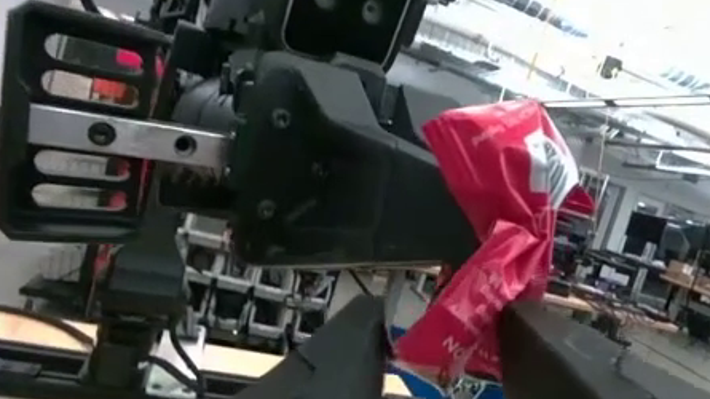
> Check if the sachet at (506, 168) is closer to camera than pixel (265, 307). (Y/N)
Y
